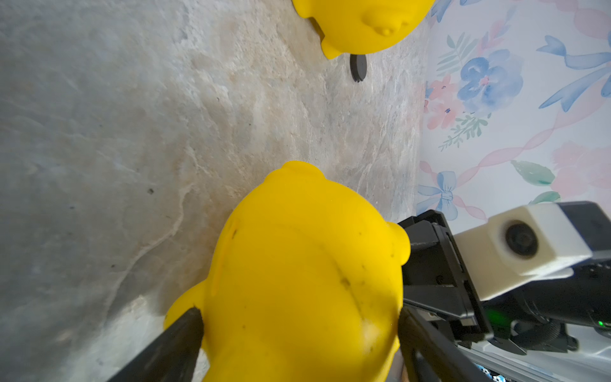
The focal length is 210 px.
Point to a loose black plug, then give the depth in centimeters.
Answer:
(358, 68), 25.1 centimeters

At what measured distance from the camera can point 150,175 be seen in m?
0.102

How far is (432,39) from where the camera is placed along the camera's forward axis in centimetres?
61.9

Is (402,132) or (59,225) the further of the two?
(402,132)

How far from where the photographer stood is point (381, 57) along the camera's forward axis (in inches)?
12.65

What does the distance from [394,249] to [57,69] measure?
5.82 inches

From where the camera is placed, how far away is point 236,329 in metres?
0.077

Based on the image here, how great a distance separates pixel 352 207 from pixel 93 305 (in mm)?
116

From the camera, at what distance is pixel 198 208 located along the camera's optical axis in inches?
4.79

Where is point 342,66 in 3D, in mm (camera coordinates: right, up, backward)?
(46, 132, -234)

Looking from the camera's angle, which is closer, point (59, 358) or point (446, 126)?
point (59, 358)

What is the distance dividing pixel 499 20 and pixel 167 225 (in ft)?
2.714

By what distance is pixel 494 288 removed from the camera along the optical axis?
0.156 m

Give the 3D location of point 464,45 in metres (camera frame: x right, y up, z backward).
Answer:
(0.447, 0.381, -0.582)

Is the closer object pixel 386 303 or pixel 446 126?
pixel 386 303

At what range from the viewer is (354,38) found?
0.167 meters

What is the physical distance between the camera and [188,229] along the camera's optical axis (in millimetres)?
118
